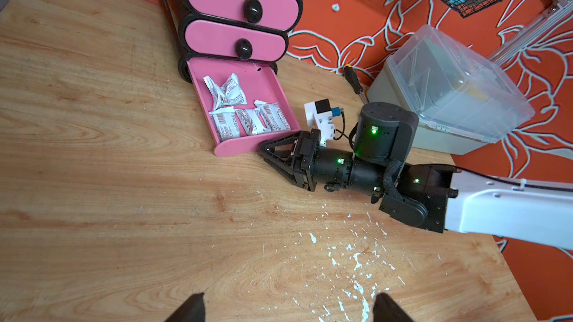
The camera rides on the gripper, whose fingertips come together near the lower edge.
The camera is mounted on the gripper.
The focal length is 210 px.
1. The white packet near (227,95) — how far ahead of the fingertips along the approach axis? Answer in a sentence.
Moving straight along its axis, the tool tip reaches the level of the white packet near (227,95) after 35.3 cm.
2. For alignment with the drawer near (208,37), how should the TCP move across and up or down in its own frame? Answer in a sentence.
Aligning the claw with the drawer near (208,37) in the tool frame takes 12.4 cm left and 13.1 cm up.
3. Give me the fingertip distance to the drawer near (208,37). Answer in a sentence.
The drawer near (208,37) is located 38.6 cm from the end effector's fingertips.
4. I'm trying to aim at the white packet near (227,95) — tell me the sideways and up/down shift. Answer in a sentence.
The horizontal and vertical correction to target the white packet near (227,95) is 10.7 cm left and 4.8 cm up.
